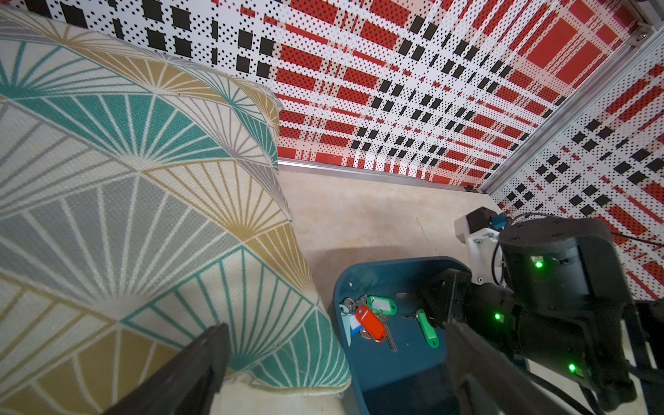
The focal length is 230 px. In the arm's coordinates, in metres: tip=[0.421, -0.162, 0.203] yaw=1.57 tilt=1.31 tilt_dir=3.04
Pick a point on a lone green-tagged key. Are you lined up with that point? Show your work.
Lone green-tagged key: pixel (426, 329)
Going straight down, the gripper lands at: (277, 399)
Error right in the picture ≈ 0.210 m
Error up in the picture ≈ 0.097 m
Picture right, in the arm's axes = (cos(yaw), sin(yaw)) = (cos(1.57), sin(1.57)) = (0.001, 1.000)
Picture up, in the arm's axes = (-sin(yaw), cos(yaw)) = (-1.000, 0.001)
Move = error right · picture right + error up · picture up = 0.210 · (0.001, 1.000) + 0.097 · (-1.000, 0.001) = (-0.097, 0.210) m
New position = tip + move = (0.421, -0.162) + (-0.097, 0.210) = (0.324, 0.048) m
Length of the move = √((-0.097)² + 0.210²) = 0.231 m
Lined up (within 0.02 m)? 0.231 ≥ 0.02, so no
